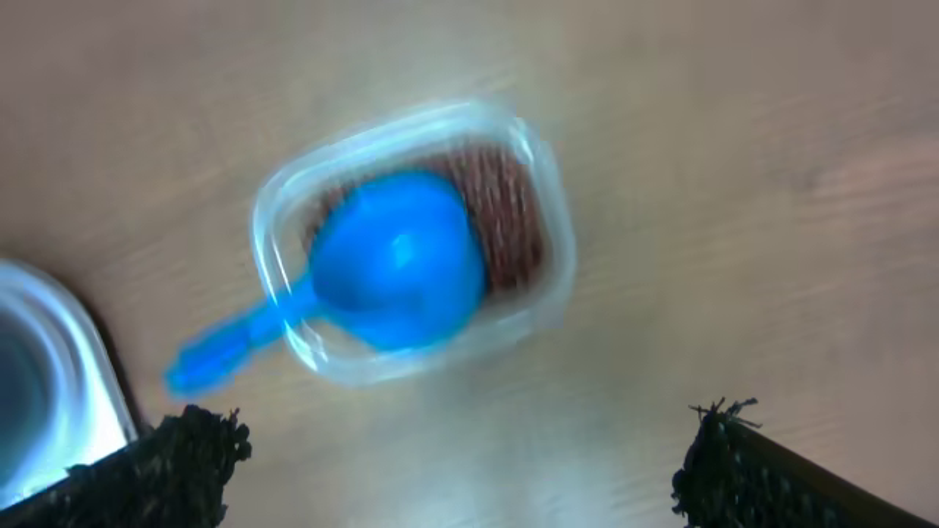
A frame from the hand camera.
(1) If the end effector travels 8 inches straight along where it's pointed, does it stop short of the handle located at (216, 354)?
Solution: No
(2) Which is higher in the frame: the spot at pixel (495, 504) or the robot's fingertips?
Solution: The robot's fingertips
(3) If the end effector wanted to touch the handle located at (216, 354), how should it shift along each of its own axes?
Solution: Left: 4.9 inches, down: 2.7 inches and forward: 4.8 inches
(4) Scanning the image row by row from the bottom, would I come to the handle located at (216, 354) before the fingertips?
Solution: No
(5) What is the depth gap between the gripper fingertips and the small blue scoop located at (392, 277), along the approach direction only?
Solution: ~6.7 inches
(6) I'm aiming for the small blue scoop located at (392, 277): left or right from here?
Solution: Left
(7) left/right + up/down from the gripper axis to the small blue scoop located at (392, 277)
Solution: Left: 1.7 inches and down: 2.0 inches
